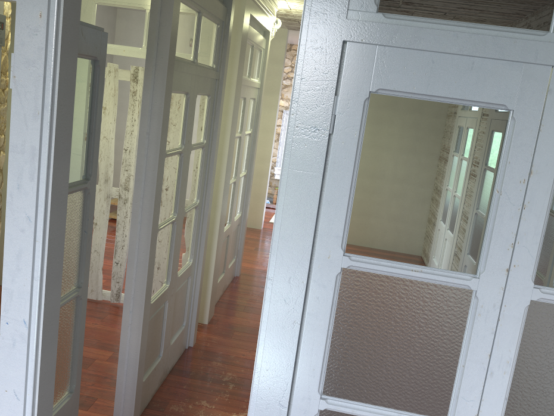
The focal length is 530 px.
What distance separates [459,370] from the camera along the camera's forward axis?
148cm

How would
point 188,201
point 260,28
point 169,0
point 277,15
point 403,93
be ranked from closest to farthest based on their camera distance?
1. point 403,93
2. point 169,0
3. point 188,201
4. point 260,28
5. point 277,15

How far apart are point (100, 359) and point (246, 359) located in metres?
1.08

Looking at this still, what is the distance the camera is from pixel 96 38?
1860 mm

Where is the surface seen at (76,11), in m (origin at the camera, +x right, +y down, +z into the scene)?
(-0.59, -0.58, 1.52)

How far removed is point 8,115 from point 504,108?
14.3 feet

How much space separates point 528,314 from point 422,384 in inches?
13.6

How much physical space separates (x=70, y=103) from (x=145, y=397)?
2.31 metres

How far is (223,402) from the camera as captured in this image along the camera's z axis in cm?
354

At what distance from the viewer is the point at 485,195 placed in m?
1.39

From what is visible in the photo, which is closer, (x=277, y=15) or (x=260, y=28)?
(x=260, y=28)

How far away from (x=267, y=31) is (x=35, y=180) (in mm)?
4262

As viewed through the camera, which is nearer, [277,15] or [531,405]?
[531,405]

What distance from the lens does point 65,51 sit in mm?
1507

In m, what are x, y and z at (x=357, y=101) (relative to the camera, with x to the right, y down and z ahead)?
(0.21, -0.28, 1.37)

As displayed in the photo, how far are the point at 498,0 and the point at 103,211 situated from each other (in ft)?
13.0

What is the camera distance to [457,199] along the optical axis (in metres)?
1.40

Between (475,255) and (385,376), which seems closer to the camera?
(475,255)

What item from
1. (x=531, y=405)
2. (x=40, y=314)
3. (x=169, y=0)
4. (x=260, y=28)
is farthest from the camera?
(x=260, y=28)

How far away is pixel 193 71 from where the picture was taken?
315 centimetres

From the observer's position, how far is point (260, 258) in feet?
22.0

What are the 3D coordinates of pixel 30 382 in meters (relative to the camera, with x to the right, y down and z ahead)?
(-0.77, 0.55, 1.67)

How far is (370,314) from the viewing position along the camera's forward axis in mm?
1494
